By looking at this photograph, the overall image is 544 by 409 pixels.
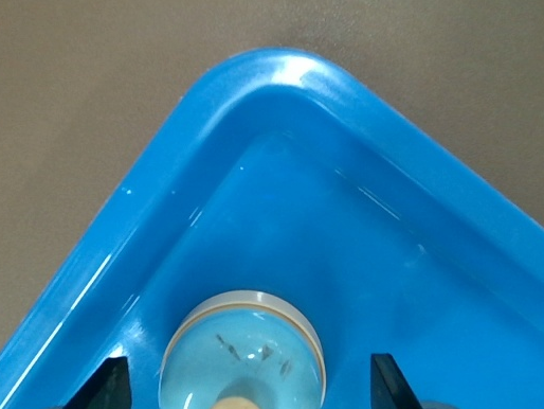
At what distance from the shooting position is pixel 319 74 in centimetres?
13.1

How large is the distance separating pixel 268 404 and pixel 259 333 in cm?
2.2

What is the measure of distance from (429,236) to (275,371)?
0.081 meters

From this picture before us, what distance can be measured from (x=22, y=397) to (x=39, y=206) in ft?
0.240

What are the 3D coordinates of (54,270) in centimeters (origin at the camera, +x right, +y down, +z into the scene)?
(-9.1, 2.8, 17.1)

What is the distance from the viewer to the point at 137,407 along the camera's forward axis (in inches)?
6.74

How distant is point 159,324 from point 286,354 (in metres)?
0.063

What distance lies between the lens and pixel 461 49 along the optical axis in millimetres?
161

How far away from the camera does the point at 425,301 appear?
0.166m

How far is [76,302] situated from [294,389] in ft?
0.255

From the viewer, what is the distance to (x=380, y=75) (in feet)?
0.532

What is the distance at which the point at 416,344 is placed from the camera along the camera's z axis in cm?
16.7

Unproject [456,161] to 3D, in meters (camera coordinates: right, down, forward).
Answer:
(0.060, -0.014, 0.132)

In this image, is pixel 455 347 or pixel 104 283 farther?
pixel 455 347

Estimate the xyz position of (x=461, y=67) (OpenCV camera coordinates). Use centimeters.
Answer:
(7.5, -5.4, 16.1)

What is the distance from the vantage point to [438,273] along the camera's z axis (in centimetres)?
16.5

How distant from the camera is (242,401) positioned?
123mm

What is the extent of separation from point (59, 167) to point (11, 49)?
5.1 centimetres

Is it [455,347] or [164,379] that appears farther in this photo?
[455,347]

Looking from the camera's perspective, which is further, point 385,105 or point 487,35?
point 487,35

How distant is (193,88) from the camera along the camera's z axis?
13.2cm
